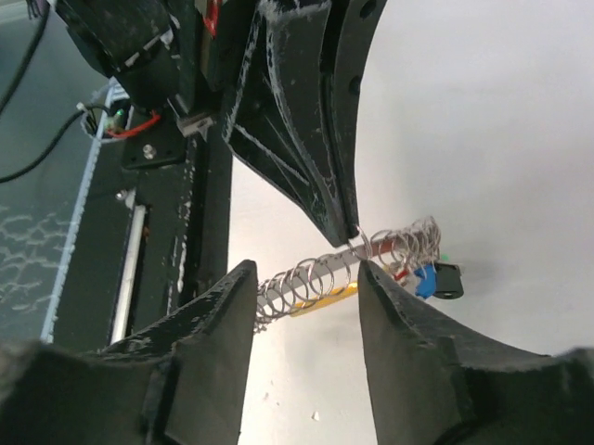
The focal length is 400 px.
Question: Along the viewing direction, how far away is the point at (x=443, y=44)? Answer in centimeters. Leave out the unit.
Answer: 42.0

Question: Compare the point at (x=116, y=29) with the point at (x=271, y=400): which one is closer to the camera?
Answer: point at (x=271, y=400)

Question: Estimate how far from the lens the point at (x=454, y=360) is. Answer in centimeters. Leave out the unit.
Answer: 6.2

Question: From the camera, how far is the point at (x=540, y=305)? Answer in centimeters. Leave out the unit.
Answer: 27.7

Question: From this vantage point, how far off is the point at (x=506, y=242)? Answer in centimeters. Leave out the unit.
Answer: 30.5

